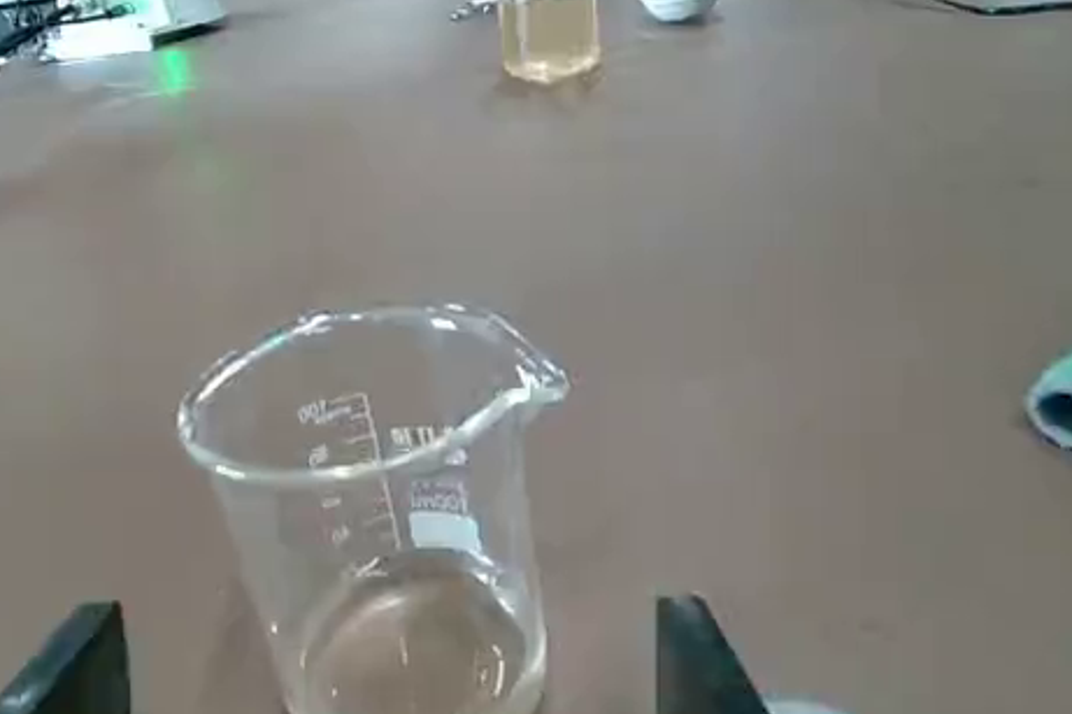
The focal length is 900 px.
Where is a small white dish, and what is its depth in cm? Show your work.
Pixel: (675, 3)
Endpoints: (640, 2), (715, 2)
Apparent span = 715 − 640 = 75 px
Actual span ≈ 6.0 cm
Distance = focal length × actual span ÷ apparent span = 900 × 6.0 ÷ 75 = 72.0 cm
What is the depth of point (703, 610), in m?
0.133
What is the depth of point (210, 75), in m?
0.865
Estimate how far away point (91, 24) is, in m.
1.071
